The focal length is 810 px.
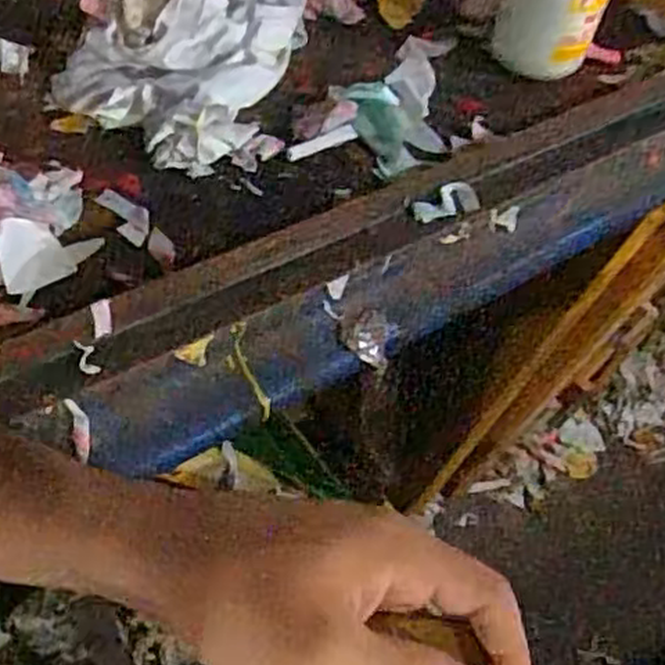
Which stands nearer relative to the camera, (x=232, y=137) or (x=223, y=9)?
(x=232, y=137)

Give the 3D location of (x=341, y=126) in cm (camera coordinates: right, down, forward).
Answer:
(0.7, -19.4, 77.2)

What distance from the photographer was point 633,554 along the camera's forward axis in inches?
65.53

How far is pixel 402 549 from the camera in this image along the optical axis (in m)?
0.283

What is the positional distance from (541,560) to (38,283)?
131.0 cm

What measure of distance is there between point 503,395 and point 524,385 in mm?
36

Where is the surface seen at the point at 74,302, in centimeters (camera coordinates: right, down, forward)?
(-19.7, -2.2, 60.3)

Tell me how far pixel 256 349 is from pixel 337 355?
82mm

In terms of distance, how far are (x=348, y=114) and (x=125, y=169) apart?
0.720 feet

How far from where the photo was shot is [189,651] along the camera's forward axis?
0.892ft

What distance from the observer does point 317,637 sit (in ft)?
0.837

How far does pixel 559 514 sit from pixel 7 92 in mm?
1371

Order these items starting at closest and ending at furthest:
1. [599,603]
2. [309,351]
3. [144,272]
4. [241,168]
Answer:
[144,272], [241,168], [309,351], [599,603]

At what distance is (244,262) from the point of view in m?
0.624

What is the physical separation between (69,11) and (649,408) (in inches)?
60.37

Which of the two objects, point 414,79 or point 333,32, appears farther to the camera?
point 333,32

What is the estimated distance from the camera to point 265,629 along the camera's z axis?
263 mm

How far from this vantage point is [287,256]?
0.648 metres

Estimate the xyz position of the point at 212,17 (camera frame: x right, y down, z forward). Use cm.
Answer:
(-12.0, -31.2, 80.2)

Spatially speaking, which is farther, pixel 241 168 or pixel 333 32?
pixel 333 32

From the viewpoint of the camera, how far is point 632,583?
5.289ft

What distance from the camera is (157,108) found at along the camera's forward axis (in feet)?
2.499

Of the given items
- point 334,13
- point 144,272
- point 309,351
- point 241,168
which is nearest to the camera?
point 144,272
